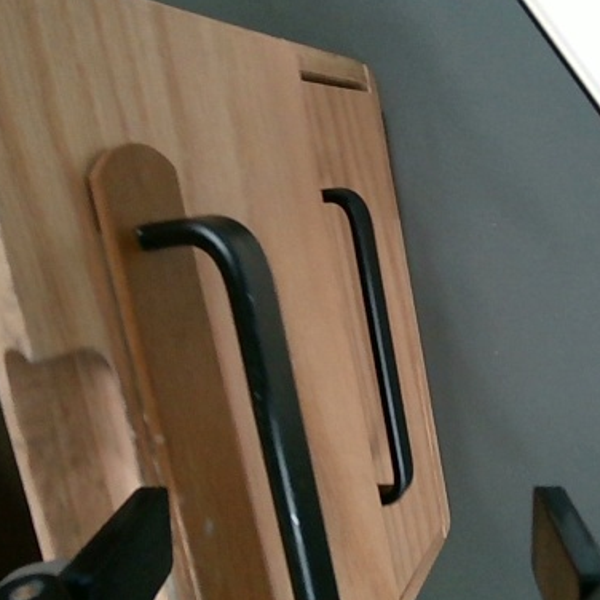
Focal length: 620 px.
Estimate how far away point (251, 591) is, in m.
0.20
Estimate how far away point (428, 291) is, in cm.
44.0
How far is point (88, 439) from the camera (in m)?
0.17
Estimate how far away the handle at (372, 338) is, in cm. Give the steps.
Actual span ≈ 16.4 cm
Opposite edges: (343, 189), (403, 494)
Span in the image = √((403 − 343)² + (494 − 189)²) = 311 px
Depth = focal length × actual span / span in the image = 620 × 16.4 / 311 = 32.7 cm
